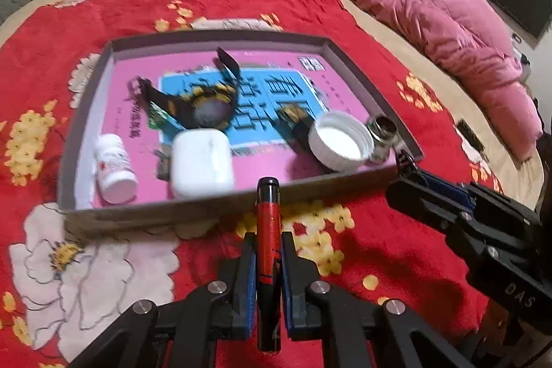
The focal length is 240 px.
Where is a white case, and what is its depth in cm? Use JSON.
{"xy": [201, 163], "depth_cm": 15.9}
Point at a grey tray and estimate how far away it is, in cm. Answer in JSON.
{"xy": [229, 206], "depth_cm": 15.7}
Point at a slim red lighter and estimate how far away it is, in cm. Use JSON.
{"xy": [269, 229], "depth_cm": 10.4}
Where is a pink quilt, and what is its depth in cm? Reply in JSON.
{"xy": [431, 2], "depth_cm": 51.8}
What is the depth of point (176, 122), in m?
0.200
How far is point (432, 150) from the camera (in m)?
0.289
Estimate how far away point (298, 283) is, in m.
0.083
